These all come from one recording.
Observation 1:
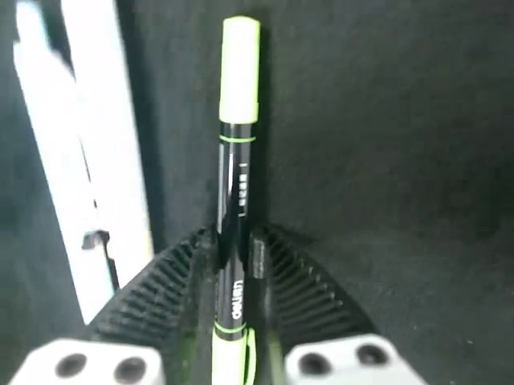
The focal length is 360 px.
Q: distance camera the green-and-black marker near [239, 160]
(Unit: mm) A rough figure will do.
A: roughly 107 mm
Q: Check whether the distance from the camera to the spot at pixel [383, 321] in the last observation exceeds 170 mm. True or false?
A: false
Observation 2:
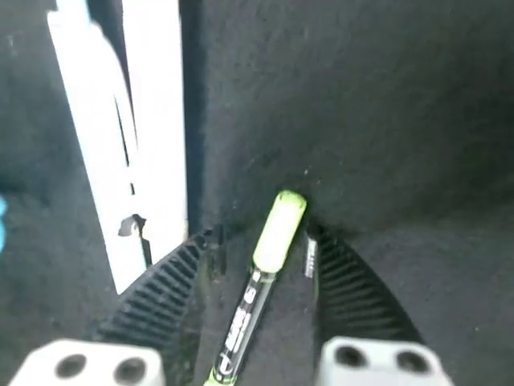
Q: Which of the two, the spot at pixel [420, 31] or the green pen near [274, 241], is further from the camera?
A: the green pen near [274, 241]
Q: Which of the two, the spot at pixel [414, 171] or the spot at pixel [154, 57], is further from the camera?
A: the spot at pixel [414, 171]
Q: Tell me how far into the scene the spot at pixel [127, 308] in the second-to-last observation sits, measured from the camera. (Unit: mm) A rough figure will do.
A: roughly 90 mm
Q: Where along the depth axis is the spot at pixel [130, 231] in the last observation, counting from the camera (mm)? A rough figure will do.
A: roughly 116 mm
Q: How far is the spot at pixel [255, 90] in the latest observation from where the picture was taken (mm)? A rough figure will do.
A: roughly 98 mm
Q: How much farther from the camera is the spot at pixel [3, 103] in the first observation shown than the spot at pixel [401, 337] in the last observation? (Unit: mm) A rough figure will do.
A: 25 mm
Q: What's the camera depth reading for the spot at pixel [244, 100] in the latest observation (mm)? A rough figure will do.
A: roughly 100 mm
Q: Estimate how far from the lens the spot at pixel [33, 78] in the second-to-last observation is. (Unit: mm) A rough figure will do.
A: roughly 98 mm
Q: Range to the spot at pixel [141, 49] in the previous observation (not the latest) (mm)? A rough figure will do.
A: roughly 102 mm
